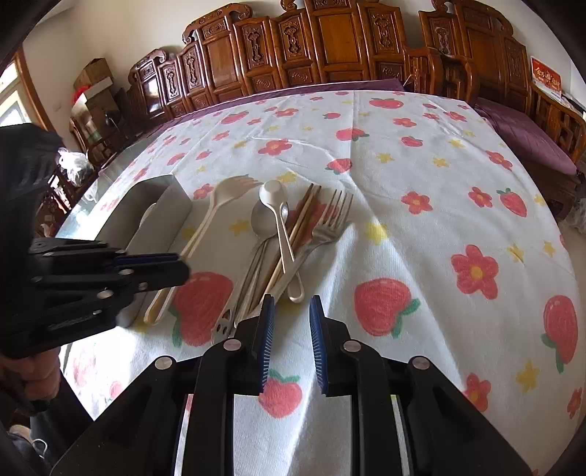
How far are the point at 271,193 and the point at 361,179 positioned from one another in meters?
0.11

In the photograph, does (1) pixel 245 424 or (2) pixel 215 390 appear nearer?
(2) pixel 215 390

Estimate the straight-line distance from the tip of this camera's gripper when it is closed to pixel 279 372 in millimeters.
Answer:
61

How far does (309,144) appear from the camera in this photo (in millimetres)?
329

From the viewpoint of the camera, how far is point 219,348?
2.88 inches

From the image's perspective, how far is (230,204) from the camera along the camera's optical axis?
281 millimetres

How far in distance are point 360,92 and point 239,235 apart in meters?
0.51

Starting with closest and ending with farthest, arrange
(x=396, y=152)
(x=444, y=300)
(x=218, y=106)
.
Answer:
(x=444, y=300), (x=396, y=152), (x=218, y=106)

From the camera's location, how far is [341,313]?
0.546 ft

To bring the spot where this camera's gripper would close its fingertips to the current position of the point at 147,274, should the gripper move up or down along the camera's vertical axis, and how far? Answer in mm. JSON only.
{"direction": "up", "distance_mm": 20}

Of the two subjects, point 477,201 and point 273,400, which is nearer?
point 273,400

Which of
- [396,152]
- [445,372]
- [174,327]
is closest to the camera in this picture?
[445,372]

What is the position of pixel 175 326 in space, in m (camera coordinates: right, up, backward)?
(-0.114, -0.077, -0.191)

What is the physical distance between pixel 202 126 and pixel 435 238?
63.2cm

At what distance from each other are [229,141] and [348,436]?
491 mm

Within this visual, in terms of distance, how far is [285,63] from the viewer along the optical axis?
92.8 cm

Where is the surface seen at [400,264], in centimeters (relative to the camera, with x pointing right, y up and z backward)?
(9.4, -1.5, -17.8)

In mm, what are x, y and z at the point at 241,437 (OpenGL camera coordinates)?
(-37, -142, -121)

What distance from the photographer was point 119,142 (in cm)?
130.4

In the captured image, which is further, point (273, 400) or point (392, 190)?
point (392, 190)

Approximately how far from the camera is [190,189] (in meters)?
0.33

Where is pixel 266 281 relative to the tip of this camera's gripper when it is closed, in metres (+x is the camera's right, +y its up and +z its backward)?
(-0.024, 0.006, -0.071)

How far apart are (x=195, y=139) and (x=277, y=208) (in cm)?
43.0

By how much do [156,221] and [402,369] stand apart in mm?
274

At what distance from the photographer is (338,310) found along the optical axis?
0.17 m

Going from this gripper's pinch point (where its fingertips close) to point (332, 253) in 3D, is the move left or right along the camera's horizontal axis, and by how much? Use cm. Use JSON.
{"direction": "right", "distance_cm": 3.5}

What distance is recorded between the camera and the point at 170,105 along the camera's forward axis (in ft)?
4.13
